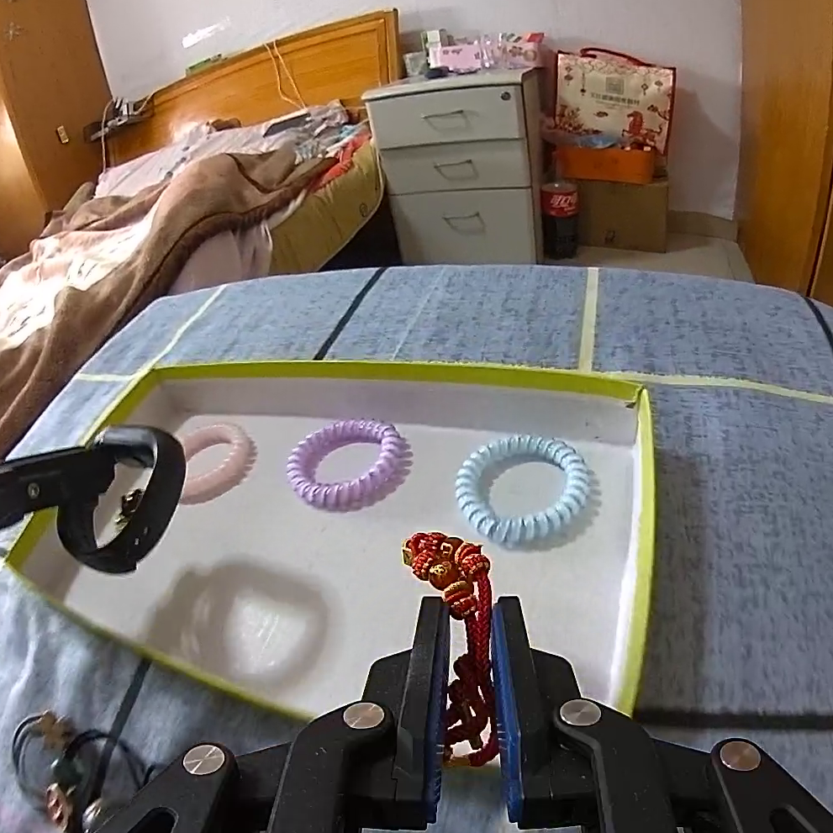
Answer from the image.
Left/right direction to push the purple coil near column 325, row 494 to the pink coil near column 199, row 487: left.
Taking the purple coil near column 325, row 494 as reference, the pale blue coil near column 512, row 449 appears on the right side in the photo.
